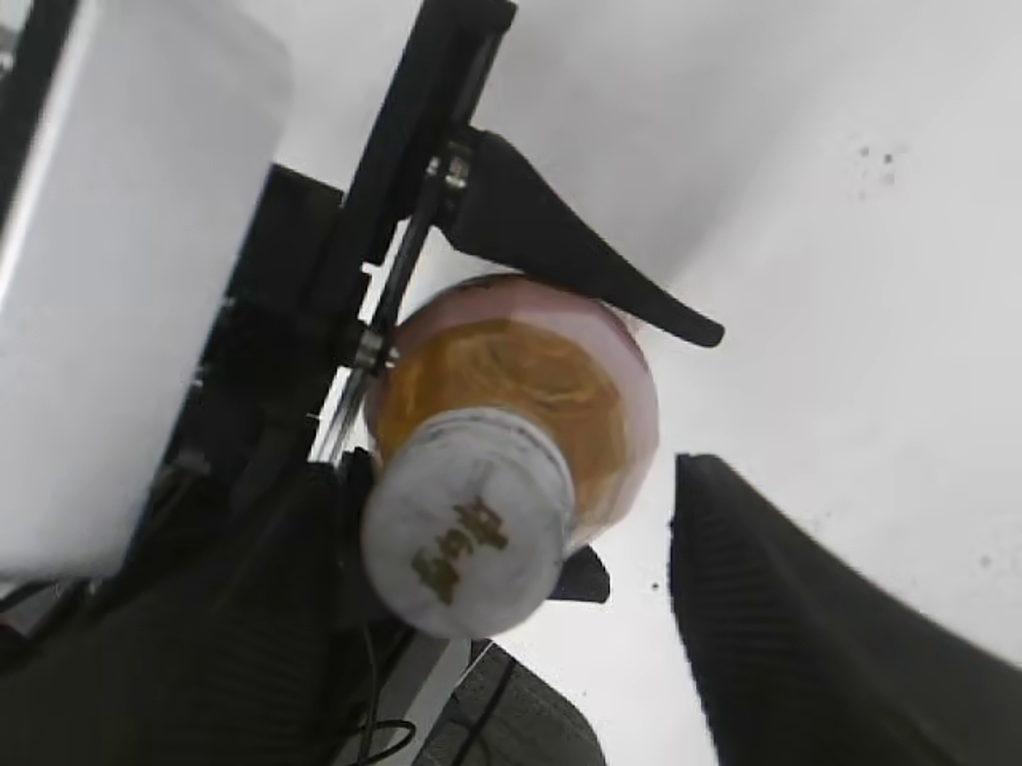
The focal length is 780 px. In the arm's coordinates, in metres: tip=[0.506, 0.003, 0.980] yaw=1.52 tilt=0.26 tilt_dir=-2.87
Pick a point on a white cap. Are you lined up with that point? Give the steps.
White cap: pixel (470, 509)
Where the gripper would land: (507, 518)
Error right in the image ≈ -0.005 m
Error up in the image ≈ 0.003 m
Image right, in the arm's axes = (cos(yaw), sin(yaw)) = (cos(1.52), sin(1.52)) = (0.051, 0.999)
Image up, in the arm's axes = (-sin(yaw), cos(yaw)) = (-0.999, 0.051)
Move = error right * image right + error up * image up = -0.005 * (0.051, 0.999) + 0.003 * (-0.999, 0.051) = (-0.003, -0.005) m
New position = tip + move = (0.506, 0.003) + (-0.003, -0.005) = (0.503, -0.002) m
Length of the move = sqrt((-0.003)^2 + (-0.005)^2) = 0.006 m
Lined up (within 0.02 m)? 0.006 < 0.02, so yes
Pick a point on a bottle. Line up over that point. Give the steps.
Bottle: pixel (513, 414)
Where the gripper would land: (507, 518)
Error right in the image ≈ 0.000 m
Error up in the image ≈ 0.013 m
Image right, in the arm's axes = (cos(yaw), sin(yaw)) = (cos(1.52), sin(1.52)) = (0.051, 0.999)
Image up, in the arm's axes = (-sin(yaw), cos(yaw)) = (-0.999, 0.051)
Move = error right * image right + error up * image up = 0.000 * (0.051, 0.999) + 0.013 * (-0.999, 0.051) = (-0.013, 0.001) m
New position = tip + move = (0.506, 0.003) + (-0.013, 0.001) = (0.493, 0.004) m
Length of the move = sqrt((-0.013)^2 + 0.001^2) = 0.013 m
Lined up before the move (within 0.02 m)? 0.013 < 0.02, so yes
